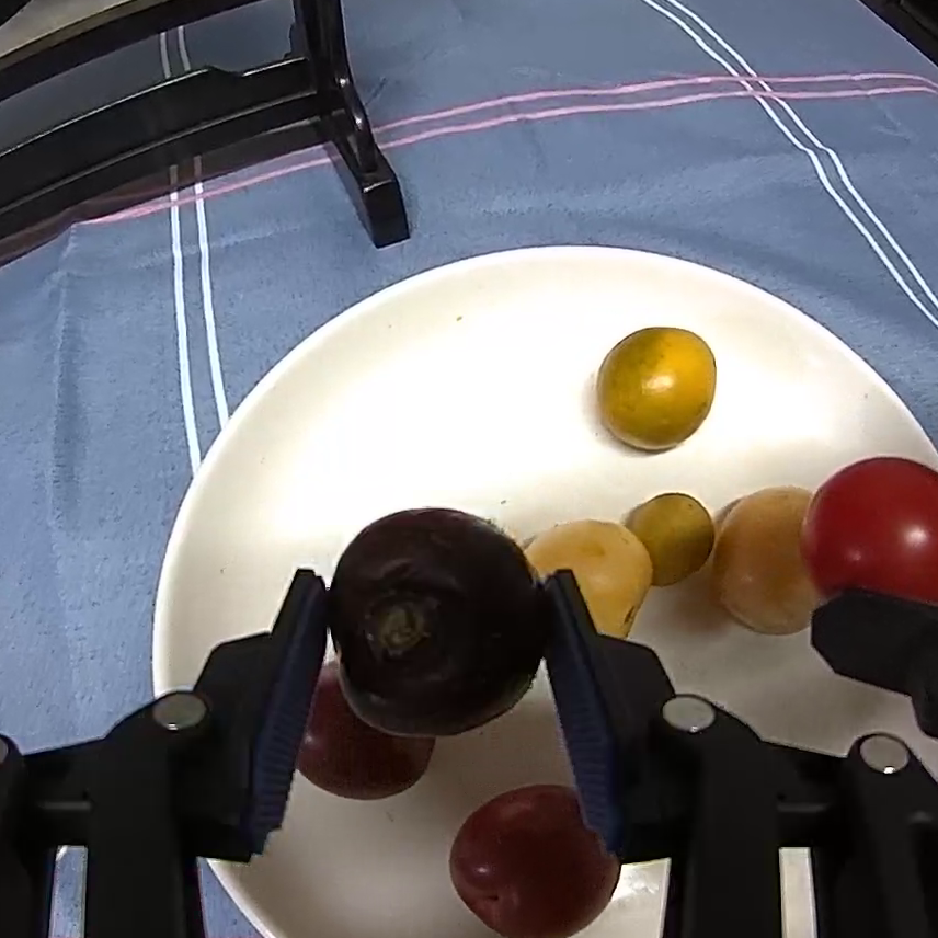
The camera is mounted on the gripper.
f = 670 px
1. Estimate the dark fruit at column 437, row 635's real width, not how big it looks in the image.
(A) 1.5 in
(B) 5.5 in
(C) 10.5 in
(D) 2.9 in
A
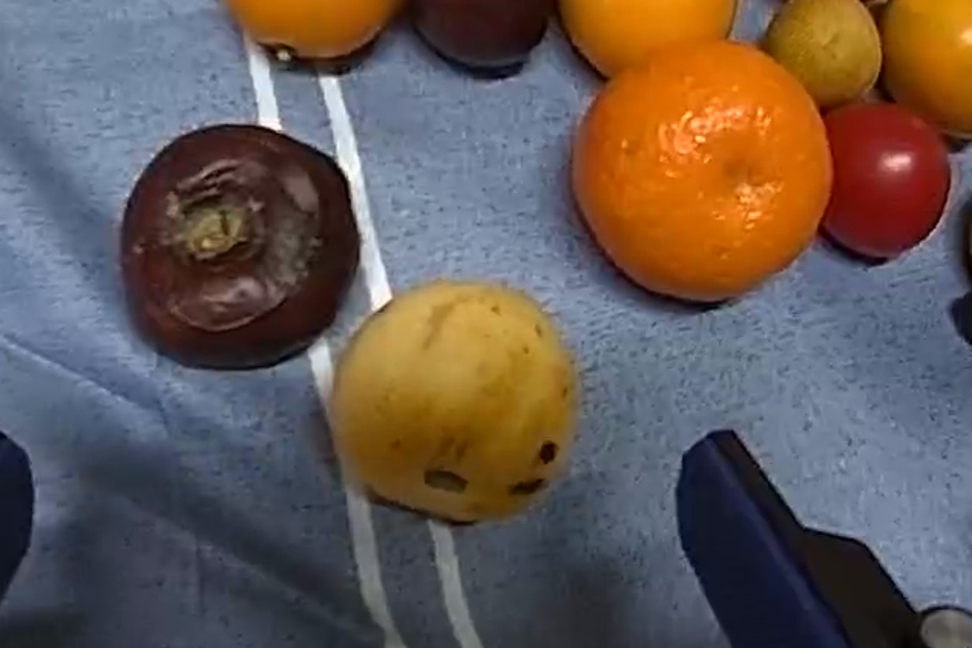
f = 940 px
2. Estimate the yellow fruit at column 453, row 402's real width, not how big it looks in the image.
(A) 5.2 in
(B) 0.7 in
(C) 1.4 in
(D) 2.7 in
C
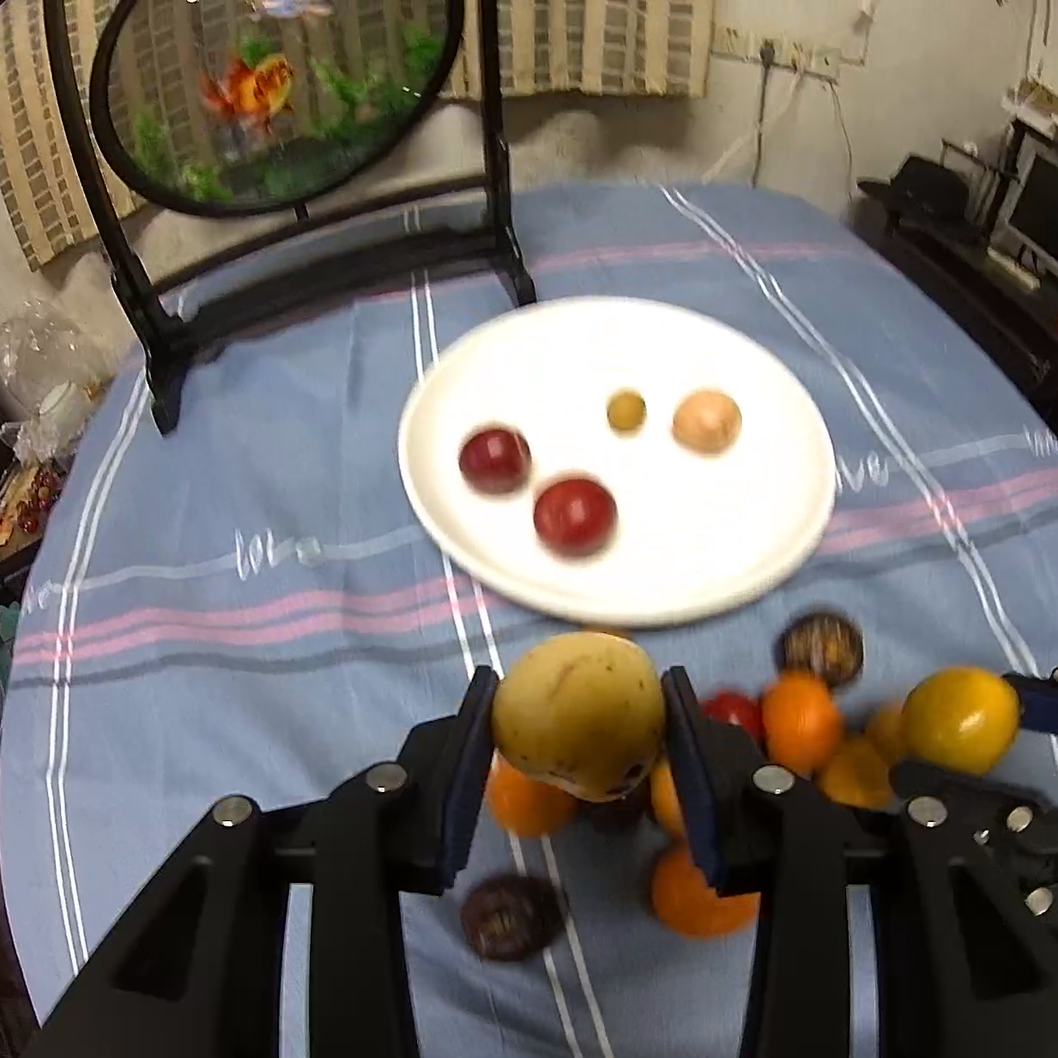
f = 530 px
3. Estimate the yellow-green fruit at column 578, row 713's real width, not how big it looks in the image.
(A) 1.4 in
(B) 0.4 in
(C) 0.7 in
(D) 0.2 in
A
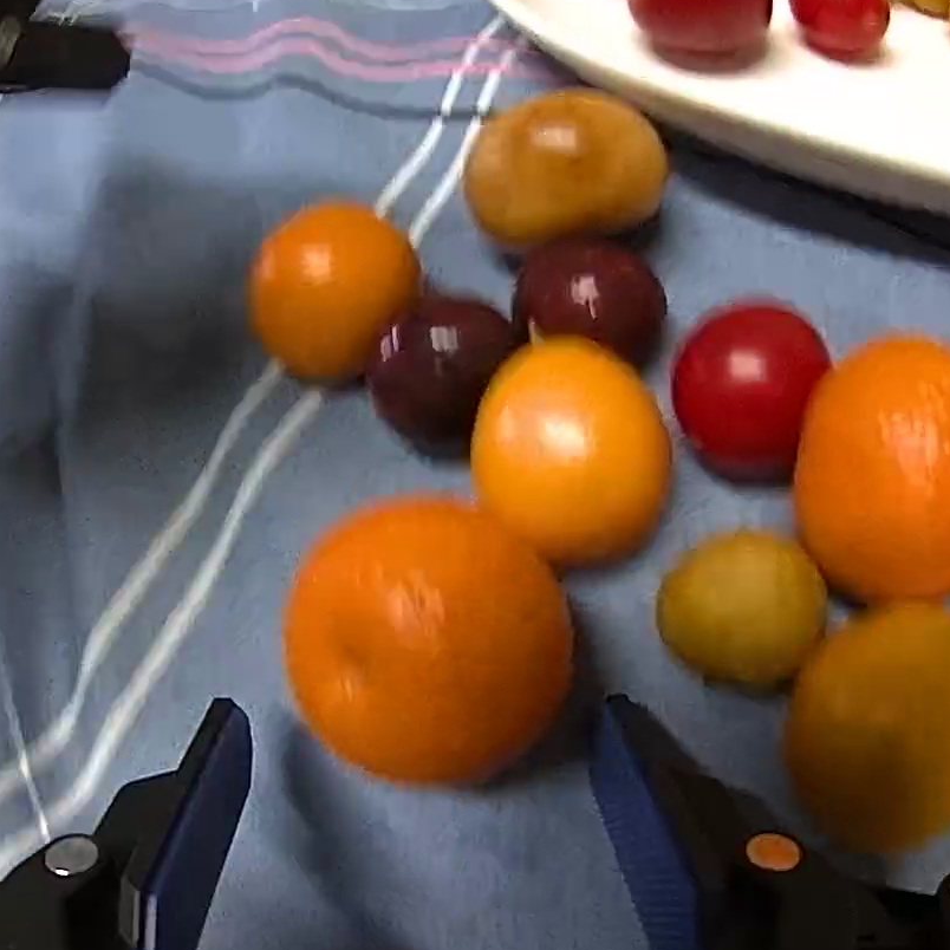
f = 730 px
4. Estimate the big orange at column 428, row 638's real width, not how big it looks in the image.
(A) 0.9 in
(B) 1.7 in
B
